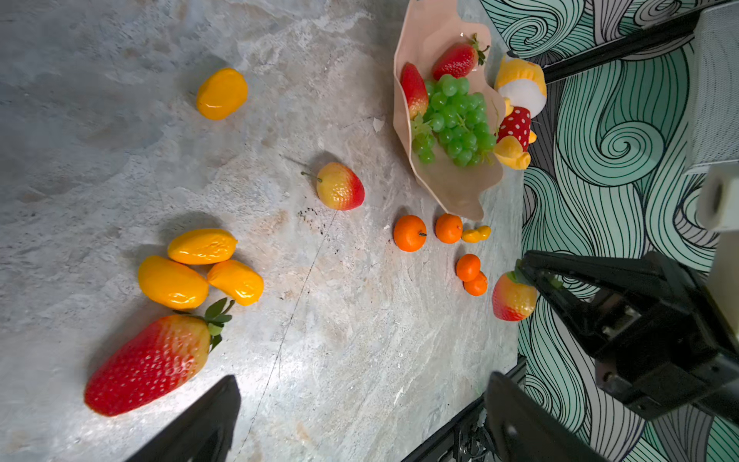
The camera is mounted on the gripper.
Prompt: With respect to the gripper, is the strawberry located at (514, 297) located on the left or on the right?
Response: right

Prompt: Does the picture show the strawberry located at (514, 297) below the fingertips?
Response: no

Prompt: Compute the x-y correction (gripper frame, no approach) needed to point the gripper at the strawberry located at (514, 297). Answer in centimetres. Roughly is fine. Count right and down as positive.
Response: (13, 6)

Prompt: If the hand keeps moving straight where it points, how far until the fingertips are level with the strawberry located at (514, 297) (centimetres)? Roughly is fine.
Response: 12

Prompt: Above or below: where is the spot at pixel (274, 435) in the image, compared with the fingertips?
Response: below

